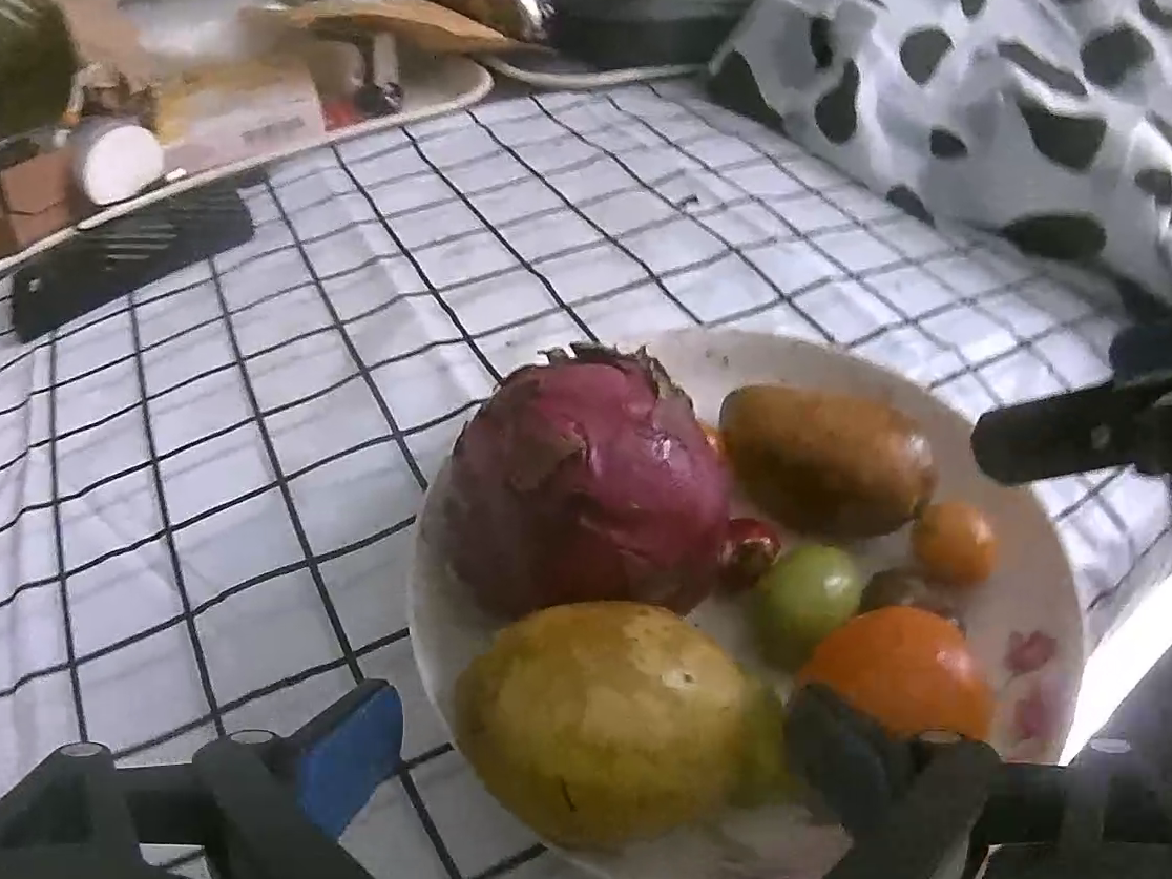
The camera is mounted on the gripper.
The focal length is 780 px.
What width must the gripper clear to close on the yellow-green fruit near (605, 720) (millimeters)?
65 mm, roughly.
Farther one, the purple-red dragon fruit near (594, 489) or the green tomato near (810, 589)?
The green tomato lies farther out.
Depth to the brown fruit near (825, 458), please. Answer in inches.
It's about 9.2 in away.
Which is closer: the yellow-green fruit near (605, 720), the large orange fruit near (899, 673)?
Closer: the yellow-green fruit
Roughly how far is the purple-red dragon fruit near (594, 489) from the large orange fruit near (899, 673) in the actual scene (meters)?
About 0.083 m apart.
